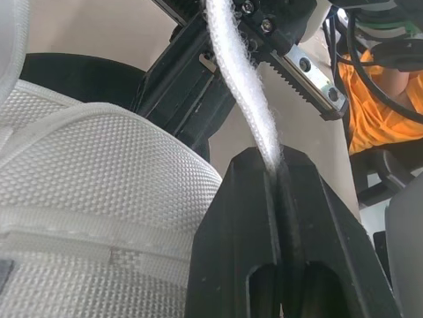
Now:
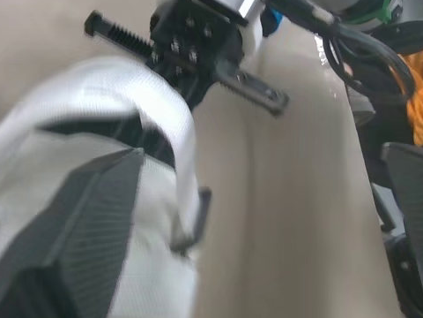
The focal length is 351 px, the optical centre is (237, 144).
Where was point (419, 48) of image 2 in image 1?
[420, 69]
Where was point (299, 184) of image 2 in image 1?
hidden
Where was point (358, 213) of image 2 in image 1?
hidden
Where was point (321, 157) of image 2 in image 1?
[320, 165]
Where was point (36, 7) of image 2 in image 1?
out of view
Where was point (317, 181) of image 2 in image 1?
hidden
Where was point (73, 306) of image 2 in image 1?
on the gripper
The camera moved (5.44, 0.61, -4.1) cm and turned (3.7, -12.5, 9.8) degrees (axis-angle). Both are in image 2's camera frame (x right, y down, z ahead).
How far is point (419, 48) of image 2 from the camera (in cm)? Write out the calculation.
In image 1: (420, 69)
Lens distortion: small
With the camera's turn undone = (420, 69) rotated by (-3.7, 12.5, -9.8) degrees = (510, 42)
Disparity in x = 510 − 419 = 91 px
Pixels from centre = 510 − 237 = 273 px
Depth = (focal length × move right − pixels from centre × move ahead) ÷ disparity = (351 × 5.44 − 273 × (-4.1)) ÷ 91 = (1909.44 − (-1119.3)) ÷ 91 = 3028.74 ÷ 91 = 33.3 cm
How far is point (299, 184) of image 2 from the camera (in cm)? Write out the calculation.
In image 1: hidden, so can't triangulate
Depth by eye ≈ 26.1 cm
